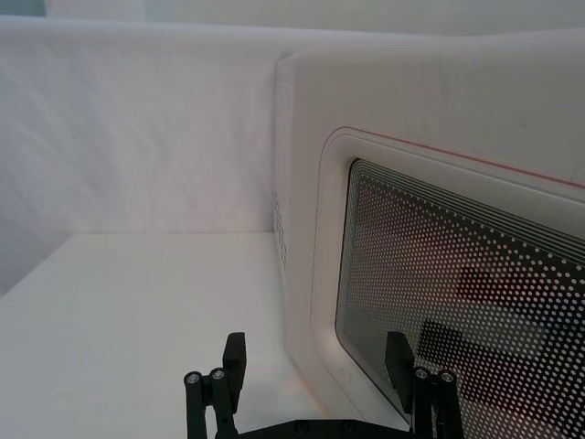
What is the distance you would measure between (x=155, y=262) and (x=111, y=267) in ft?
0.174

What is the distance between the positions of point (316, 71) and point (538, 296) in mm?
160

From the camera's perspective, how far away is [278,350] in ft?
1.150

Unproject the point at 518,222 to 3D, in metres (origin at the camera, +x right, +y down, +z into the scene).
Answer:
(0.074, 0.001, 0.119)

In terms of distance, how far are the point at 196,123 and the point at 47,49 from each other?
196mm

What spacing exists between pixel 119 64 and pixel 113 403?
1.304 ft

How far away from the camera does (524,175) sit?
105mm

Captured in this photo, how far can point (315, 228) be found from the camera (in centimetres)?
23.9

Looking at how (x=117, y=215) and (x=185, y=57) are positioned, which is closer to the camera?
(x=185, y=57)

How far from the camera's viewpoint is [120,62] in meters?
0.463

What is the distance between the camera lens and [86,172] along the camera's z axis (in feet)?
1.690

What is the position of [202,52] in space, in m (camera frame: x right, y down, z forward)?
(-0.121, -0.217, 0.468)

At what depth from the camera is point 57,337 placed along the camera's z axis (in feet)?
1.141

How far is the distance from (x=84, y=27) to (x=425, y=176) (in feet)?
1.595

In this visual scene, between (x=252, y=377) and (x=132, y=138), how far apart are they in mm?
365

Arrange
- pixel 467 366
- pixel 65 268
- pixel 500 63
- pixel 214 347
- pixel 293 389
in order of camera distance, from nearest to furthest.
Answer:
pixel 500 63, pixel 467 366, pixel 293 389, pixel 214 347, pixel 65 268

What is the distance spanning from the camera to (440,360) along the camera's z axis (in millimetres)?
166

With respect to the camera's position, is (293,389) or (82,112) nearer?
(293,389)

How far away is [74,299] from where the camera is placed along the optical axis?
0.399m

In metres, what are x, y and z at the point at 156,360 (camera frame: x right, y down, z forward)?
(-0.128, 0.130, 0.332)

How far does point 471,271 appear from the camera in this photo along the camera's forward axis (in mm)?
140

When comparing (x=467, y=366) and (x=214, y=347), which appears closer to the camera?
(x=467, y=366)

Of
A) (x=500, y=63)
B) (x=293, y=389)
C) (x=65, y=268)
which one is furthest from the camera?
(x=65, y=268)
